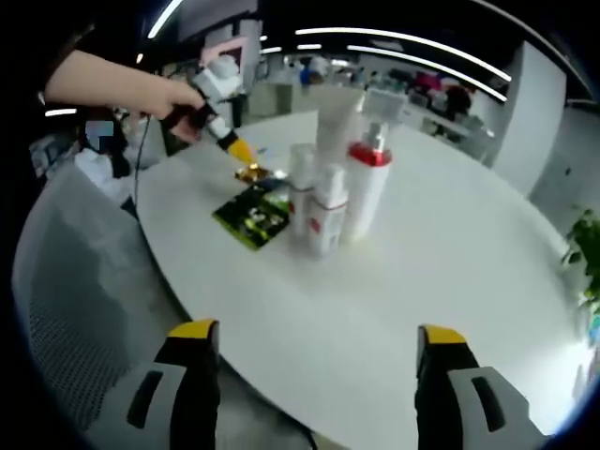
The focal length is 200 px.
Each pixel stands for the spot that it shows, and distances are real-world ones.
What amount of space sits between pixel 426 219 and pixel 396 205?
6.2 centimetres

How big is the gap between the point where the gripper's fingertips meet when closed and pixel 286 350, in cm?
7.4

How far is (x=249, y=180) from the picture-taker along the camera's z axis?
35.5 centimetres

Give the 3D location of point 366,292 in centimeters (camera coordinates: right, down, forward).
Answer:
(6.2, 6.6, 21.4)

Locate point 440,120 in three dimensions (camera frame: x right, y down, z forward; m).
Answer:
(1.488, -1.322, 1.670)

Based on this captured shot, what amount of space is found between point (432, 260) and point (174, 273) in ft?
1.164

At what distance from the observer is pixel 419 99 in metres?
2.913

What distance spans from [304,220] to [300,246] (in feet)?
0.138

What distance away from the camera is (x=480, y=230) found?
31.6cm

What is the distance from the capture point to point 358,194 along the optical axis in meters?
0.201

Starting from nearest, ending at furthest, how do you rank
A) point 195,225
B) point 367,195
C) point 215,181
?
1. point 367,195
2. point 195,225
3. point 215,181

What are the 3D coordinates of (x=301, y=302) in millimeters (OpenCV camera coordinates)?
(-11, 72, 201)

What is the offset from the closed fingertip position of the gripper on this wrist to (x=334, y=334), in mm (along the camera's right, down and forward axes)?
(11, 44, 51)

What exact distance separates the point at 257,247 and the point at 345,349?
15.8 cm

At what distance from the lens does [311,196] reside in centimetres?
19.9

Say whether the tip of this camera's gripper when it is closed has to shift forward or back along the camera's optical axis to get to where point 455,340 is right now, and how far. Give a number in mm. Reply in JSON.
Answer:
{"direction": "back", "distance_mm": 58}

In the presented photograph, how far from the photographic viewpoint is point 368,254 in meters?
0.253

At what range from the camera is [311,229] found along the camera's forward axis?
8.51 inches

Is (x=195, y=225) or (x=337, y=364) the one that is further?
(x=195, y=225)

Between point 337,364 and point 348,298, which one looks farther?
point 348,298

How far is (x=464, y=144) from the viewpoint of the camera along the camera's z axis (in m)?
1.495

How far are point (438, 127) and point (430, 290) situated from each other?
241.7 centimetres

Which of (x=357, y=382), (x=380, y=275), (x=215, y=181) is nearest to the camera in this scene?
(x=357, y=382)

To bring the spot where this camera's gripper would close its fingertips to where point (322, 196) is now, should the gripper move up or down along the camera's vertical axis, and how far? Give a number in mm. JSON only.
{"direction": "up", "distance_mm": 90}

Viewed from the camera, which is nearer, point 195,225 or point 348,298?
point 348,298

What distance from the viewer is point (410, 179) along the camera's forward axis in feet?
1.359

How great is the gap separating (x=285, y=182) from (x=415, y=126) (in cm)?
223.4
